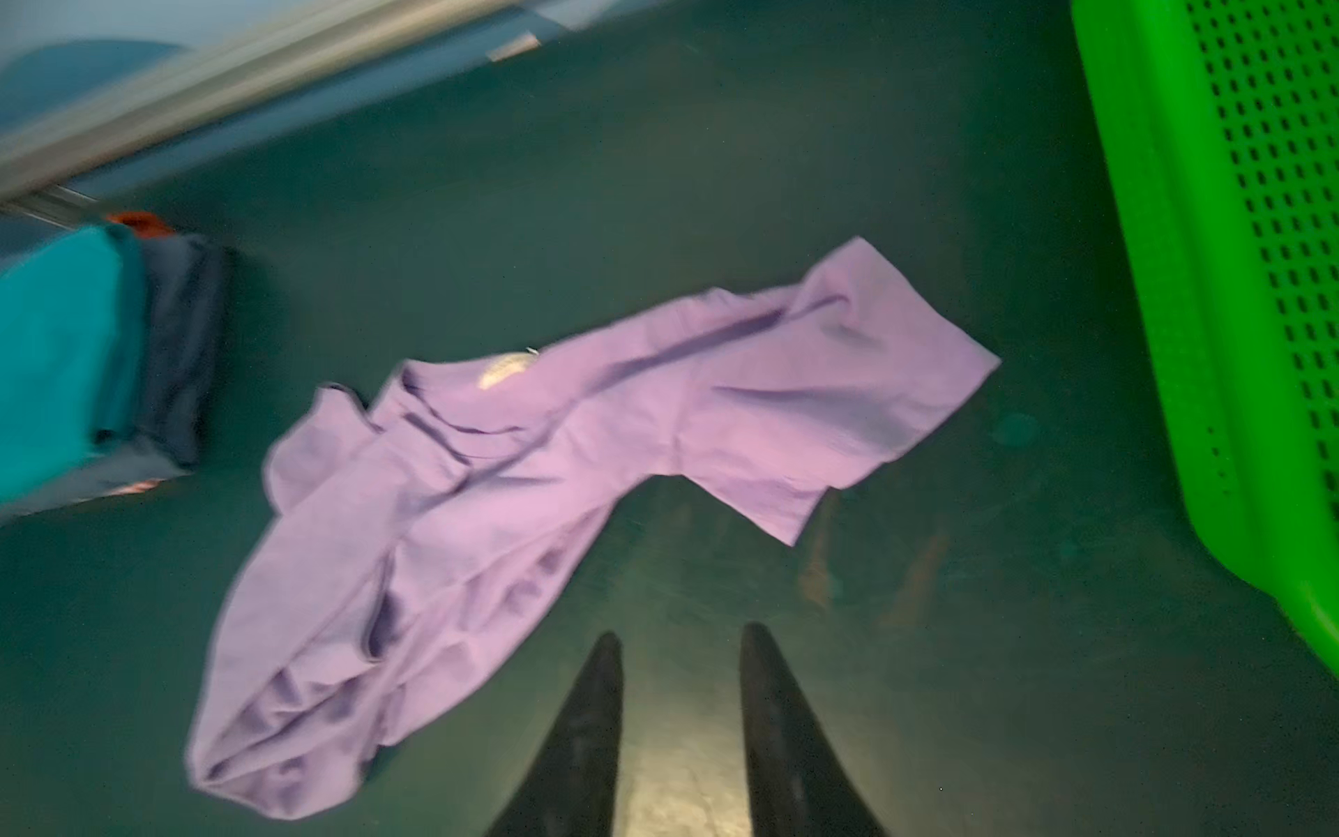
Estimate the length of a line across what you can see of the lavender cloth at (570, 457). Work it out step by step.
Physical size: about 46.3 cm
Endpoints: (207, 666), (897, 271)
Size in pixels = sqrt((897 - 207)^2 + (666 - 271)^2) = 795 px
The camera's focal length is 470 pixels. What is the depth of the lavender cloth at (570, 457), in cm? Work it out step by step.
Depth = focal length * physical size / size in pixels = 470 * 46.3 / 795 = 27.4 cm
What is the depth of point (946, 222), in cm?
26.0
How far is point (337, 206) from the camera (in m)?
0.405
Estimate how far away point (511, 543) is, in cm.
26.9
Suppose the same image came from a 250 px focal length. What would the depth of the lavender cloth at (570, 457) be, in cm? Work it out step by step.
Depth = focal length * physical size / size in pixels = 250 * 46.3 / 795 = 14.6 cm
